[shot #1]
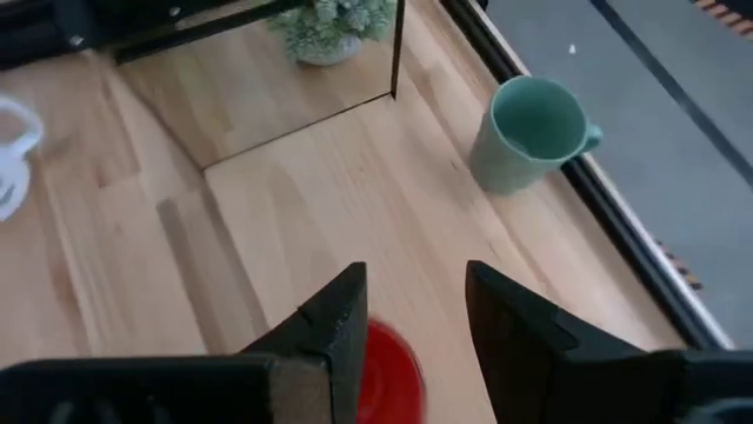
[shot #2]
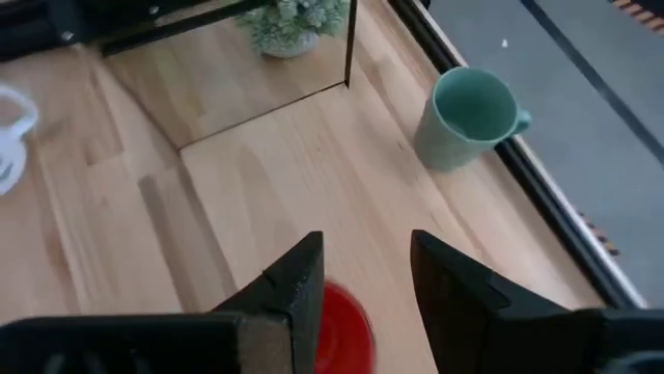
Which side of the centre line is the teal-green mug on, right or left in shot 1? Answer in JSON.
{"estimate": "right"}
